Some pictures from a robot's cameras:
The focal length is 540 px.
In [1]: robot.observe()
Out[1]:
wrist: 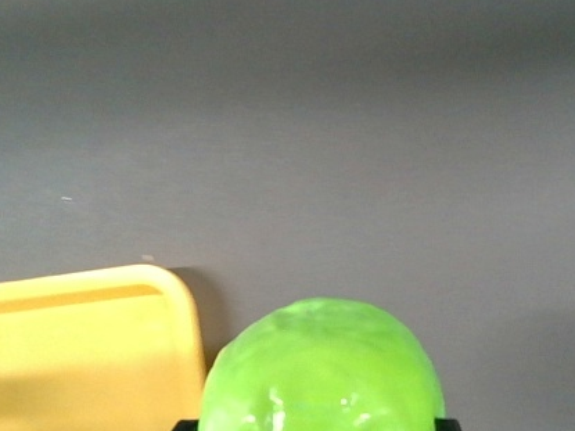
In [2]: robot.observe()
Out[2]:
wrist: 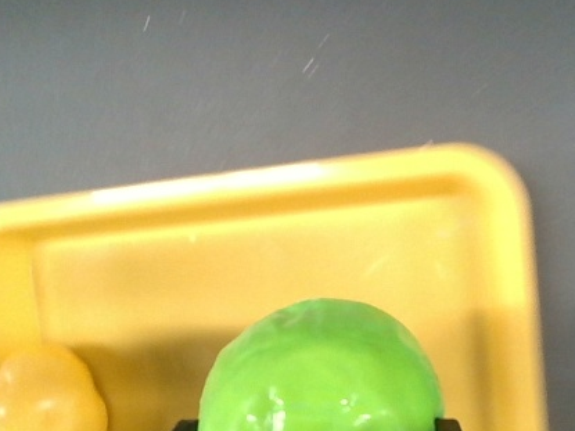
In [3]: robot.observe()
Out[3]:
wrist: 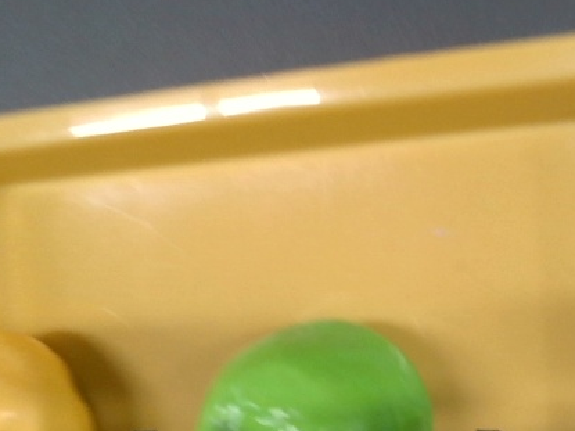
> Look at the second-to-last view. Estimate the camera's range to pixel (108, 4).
340 millimetres
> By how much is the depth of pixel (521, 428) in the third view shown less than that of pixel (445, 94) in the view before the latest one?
90 millimetres
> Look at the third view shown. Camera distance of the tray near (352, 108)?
199 millimetres
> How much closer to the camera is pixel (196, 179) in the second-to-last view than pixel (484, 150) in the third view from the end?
48 millimetres
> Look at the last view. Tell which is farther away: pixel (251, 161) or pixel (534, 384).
Pixel (251, 161)
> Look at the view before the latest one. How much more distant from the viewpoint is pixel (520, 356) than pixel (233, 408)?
114 millimetres
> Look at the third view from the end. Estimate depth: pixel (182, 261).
403 millimetres
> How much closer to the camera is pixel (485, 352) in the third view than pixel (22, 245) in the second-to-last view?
152 millimetres
